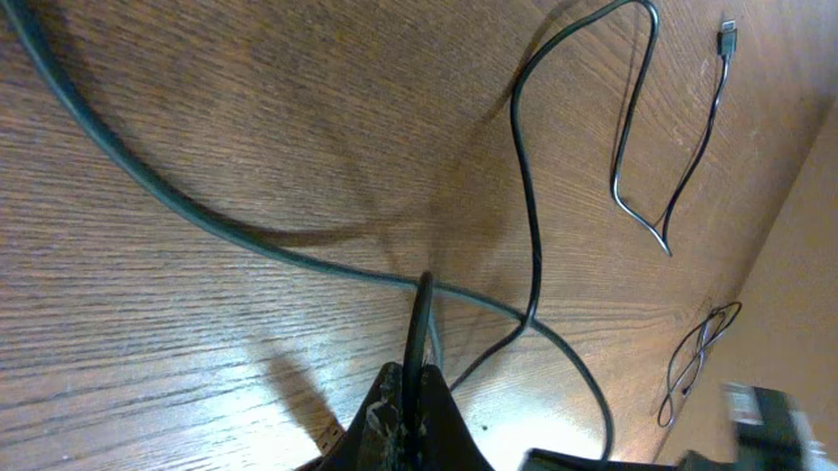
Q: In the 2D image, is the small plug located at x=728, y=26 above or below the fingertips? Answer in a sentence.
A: The small plug located at x=728, y=26 appears above the fingertips in the 2D image.
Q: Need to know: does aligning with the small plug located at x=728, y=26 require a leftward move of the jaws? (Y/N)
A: N
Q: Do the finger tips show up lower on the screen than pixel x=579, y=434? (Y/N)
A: N.
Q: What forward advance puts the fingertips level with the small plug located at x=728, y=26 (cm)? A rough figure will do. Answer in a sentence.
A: I'd say 27 centimetres.
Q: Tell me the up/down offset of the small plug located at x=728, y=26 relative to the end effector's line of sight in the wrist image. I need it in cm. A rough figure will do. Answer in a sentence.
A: That's 7 centimetres up, gripper frame.
